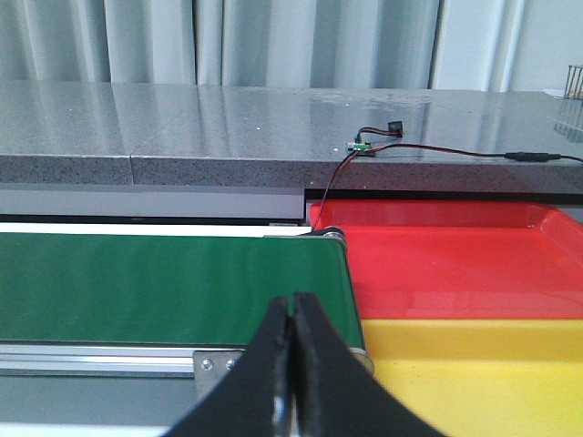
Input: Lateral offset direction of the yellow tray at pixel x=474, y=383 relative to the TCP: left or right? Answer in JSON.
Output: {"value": "right"}
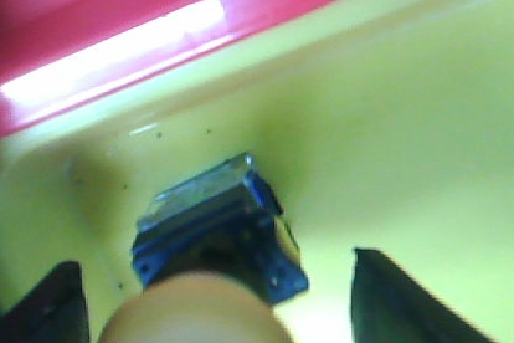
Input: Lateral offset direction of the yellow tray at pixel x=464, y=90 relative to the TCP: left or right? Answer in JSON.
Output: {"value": "right"}
